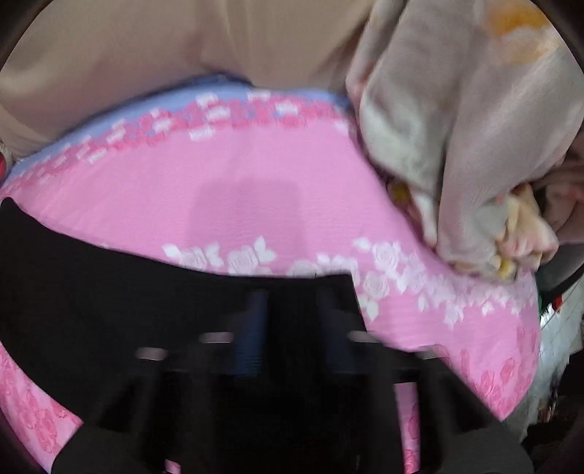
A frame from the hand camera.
At what distance from the camera does the grey-beige blanket near column 456, row 128 appear? (Unit: m)

0.169

Tell which is farther away: the spot at column 332, row 79 or the spot at column 430, row 288.

spot at column 332, row 79

Give me the depth of the spot at column 236, row 119. (Unit: m)

0.276

how far the spot at column 368, row 240 from the grey-beige blanket near column 456, row 128
(Unit: m)

0.164

Give the depth of the spot at column 368, row 240 relative to the camera. (Unit: m)

0.173

which one is more distant the spot at column 239, row 200 or the spot at column 158, row 335

spot at column 239, row 200

